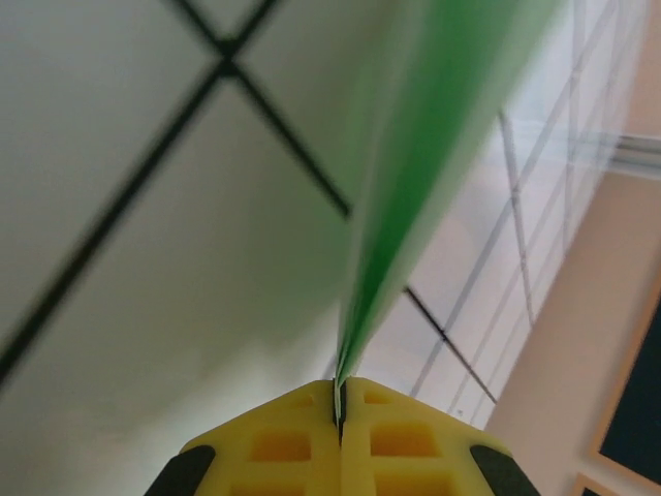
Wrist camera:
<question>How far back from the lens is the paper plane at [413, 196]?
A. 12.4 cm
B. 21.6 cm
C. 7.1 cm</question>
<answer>A. 12.4 cm</answer>
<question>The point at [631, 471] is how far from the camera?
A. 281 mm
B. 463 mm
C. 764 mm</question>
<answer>B. 463 mm</answer>
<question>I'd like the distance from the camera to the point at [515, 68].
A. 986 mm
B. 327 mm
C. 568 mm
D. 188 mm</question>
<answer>D. 188 mm</answer>
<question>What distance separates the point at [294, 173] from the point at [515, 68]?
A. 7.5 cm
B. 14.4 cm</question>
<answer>B. 14.4 cm</answer>
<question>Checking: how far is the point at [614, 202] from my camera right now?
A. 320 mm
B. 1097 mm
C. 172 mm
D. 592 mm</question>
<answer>D. 592 mm</answer>
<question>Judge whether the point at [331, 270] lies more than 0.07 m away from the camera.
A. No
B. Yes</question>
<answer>B. Yes</answer>
